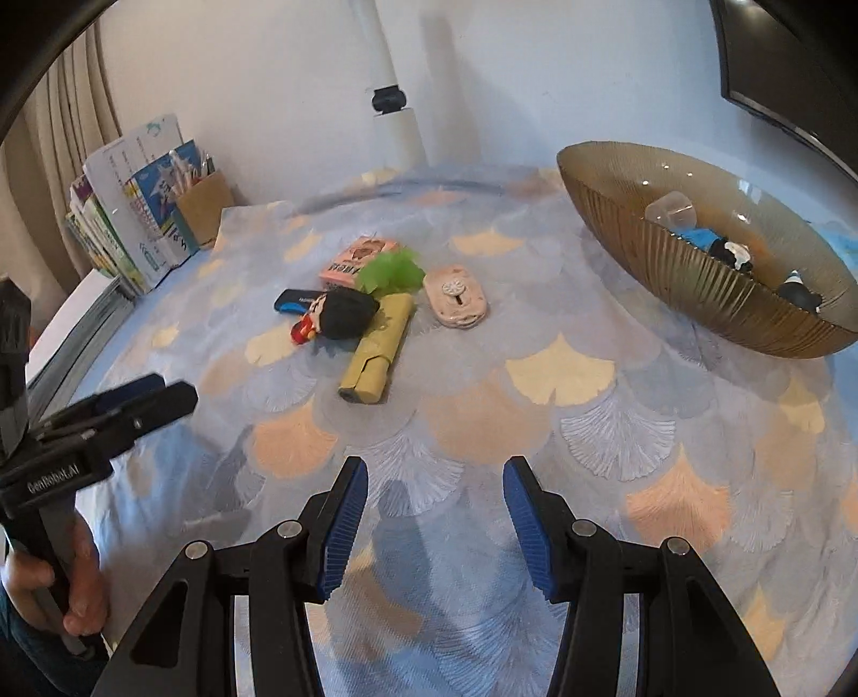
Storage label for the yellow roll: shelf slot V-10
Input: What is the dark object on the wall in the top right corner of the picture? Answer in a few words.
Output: A flat black screen
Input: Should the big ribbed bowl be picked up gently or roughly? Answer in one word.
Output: Gently
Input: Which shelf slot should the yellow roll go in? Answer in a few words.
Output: Shelf slot V-10
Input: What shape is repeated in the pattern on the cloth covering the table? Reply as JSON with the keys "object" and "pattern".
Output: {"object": "tablecloth", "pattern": "fan or scallop shapes"}
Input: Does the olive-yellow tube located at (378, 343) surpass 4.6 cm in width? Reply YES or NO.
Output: NO
